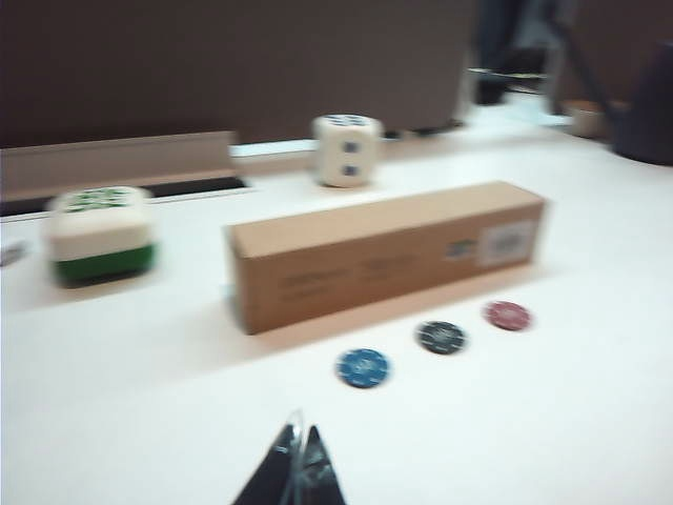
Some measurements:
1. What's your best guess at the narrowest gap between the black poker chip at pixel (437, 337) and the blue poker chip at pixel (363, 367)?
35 millimetres
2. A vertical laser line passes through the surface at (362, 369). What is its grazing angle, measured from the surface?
90 degrees
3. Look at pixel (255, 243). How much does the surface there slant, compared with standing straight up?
90 degrees
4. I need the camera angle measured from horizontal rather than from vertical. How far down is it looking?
29 degrees
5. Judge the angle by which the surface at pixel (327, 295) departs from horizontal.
88 degrees
